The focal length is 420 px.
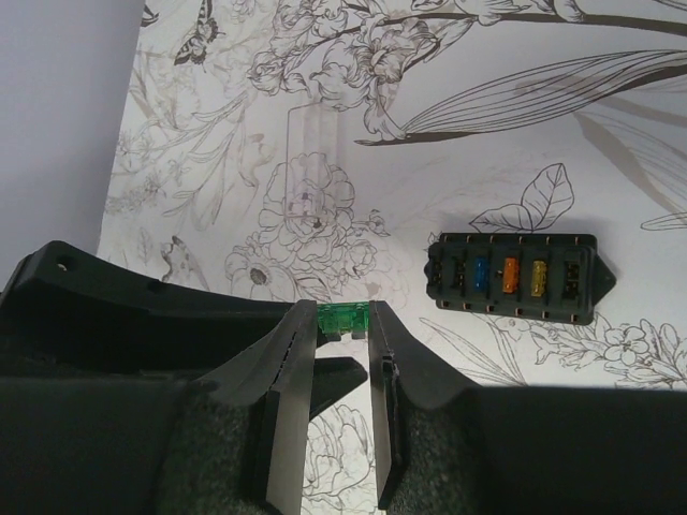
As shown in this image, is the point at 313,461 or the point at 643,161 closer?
the point at 643,161

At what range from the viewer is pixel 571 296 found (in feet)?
0.729

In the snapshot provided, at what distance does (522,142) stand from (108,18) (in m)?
0.563

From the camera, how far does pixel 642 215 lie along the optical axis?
0.752 ft

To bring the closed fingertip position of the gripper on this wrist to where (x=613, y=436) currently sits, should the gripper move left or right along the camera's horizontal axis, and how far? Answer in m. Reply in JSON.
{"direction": "right", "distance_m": 0.026}

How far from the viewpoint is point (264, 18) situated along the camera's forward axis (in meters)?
0.408

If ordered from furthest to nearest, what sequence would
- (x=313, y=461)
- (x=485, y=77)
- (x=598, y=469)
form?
1. (x=313, y=461)
2. (x=485, y=77)
3. (x=598, y=469)

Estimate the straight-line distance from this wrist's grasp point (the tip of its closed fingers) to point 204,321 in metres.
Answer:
0.053

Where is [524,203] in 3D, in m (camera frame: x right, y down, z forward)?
(0.112, -0.036, 0.265)

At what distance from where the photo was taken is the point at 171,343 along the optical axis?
0.168m

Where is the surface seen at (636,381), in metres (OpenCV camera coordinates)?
(0.159, 0.067, 0.230)

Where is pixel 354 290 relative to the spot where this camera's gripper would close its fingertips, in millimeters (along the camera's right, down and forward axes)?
(12, 6, 191)

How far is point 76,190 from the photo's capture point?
0.590 meters

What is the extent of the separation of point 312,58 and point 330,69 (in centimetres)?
2.5

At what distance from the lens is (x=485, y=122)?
0.281m

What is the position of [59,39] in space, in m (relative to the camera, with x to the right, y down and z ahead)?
(-0.357, -0.275, 0.519)

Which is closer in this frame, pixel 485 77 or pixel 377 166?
pixel 485 77

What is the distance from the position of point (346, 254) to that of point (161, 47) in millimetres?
382

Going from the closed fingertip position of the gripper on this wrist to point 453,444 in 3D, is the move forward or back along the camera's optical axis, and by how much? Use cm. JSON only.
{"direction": "back", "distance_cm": 10.4}

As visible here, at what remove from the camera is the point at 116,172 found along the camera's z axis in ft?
1.883

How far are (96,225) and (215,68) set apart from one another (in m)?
0.329

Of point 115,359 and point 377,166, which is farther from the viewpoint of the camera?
point 377,166

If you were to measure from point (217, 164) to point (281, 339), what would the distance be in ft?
1.255

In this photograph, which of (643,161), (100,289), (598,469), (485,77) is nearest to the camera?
(598,469)

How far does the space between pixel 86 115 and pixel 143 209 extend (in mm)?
168

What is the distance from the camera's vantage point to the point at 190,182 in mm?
473

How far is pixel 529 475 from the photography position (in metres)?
0.030
